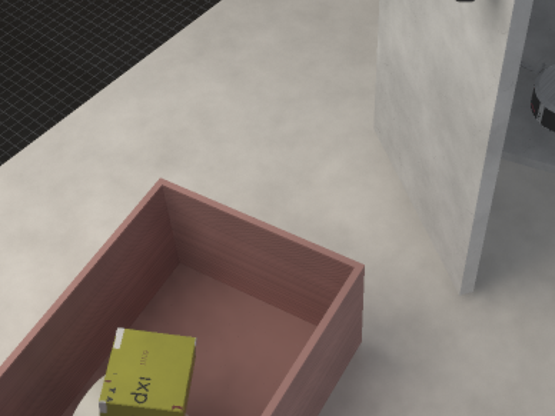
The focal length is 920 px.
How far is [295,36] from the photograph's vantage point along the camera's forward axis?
1.102m

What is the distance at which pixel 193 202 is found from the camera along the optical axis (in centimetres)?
79.9

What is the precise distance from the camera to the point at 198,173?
972 mm

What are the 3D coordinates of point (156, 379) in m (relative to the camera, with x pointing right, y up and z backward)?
(-0.091, -0.129, -0.697)

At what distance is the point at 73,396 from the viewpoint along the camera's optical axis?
80.7 centimetres

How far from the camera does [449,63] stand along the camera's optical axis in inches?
28.73

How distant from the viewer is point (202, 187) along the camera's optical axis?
95.9 centimetres

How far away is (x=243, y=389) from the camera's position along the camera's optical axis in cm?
80.7

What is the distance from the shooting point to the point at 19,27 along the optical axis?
2.274 m

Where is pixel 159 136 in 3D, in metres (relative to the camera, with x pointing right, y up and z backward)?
(-0.129, 0.078, -1.009)

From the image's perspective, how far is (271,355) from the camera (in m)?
0.827

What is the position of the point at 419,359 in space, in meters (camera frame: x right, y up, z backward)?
(0.127, -0.135, -0.820)
